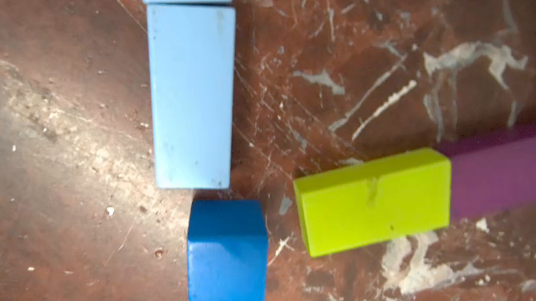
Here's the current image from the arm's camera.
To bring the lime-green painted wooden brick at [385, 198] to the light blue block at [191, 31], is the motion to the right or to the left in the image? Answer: left
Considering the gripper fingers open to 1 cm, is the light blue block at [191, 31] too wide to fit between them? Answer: Yes.
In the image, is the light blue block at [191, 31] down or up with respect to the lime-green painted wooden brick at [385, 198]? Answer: up
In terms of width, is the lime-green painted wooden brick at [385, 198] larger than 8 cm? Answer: No.
